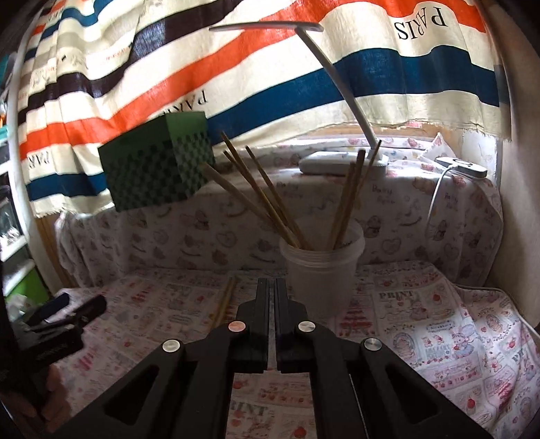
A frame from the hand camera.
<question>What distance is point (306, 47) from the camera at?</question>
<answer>Around 26.2 centimeters.</answer>
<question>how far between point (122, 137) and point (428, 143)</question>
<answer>Around 55.1 centimeters.</answer>
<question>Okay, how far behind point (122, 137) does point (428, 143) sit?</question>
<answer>Around 7.0 centimeters.</answer>
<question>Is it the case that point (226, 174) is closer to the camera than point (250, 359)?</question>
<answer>No.</answer>
